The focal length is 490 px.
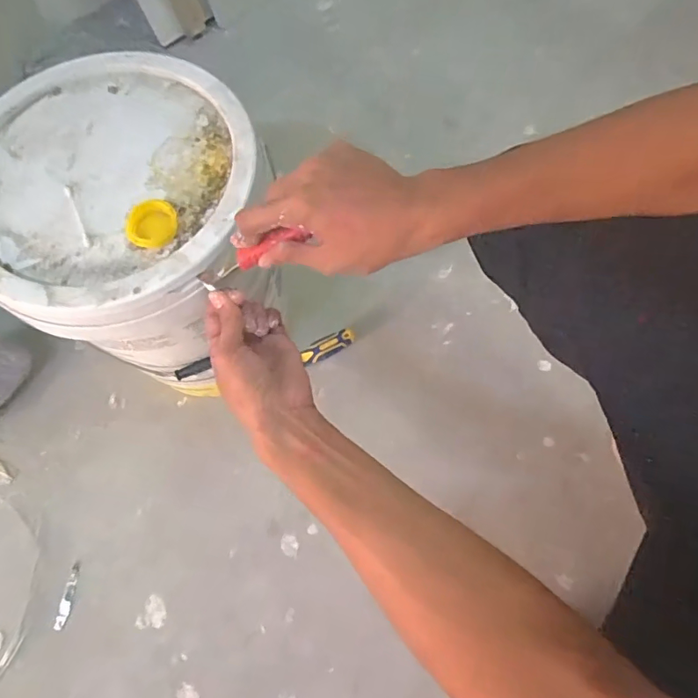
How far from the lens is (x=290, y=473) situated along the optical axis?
1.216ft

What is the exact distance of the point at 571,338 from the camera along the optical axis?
453mm

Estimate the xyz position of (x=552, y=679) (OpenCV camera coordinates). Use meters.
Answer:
(0.112, 0.183, 0.269)

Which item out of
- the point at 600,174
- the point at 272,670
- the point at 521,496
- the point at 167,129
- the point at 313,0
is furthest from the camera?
the point at 313,0

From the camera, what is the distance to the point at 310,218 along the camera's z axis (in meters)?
0.35

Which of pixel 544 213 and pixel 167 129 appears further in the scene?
pixel 167 129

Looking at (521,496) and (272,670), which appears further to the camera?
(521,496)

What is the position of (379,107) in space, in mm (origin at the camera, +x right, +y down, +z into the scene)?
(66, -522, 1056)

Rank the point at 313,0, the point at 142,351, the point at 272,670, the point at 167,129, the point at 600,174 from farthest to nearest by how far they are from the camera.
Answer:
1. the point at 313,0
2. the point at 272,670
3. the point at 142,351
4. the point at 167,129
5. the point at 600,174

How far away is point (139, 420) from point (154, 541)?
0.18 metres

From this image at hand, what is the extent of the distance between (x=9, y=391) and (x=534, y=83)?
1118 millimetres

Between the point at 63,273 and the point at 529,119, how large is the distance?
3.194ft

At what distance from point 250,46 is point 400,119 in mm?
351

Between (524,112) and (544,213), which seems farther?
(524,112)

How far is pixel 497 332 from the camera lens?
779 mm

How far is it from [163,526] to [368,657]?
0.33 m

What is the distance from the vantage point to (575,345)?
0.45 metres

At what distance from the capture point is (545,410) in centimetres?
73.7

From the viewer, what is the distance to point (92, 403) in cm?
73.9

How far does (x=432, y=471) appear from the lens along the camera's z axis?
0.72m

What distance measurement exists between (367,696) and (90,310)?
56.3 cm

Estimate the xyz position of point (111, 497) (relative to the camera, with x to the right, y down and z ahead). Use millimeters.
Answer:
(-347, 216, 712)

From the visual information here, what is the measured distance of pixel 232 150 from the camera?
45.6 centimetres
